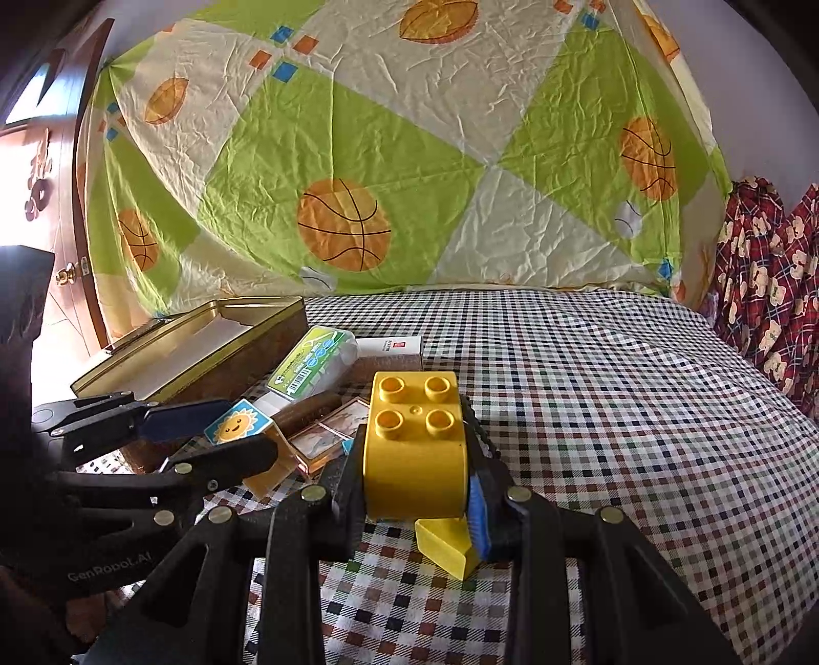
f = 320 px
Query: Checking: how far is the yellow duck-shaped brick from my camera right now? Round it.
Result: 4in.
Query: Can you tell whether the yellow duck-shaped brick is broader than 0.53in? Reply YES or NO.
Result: YES.
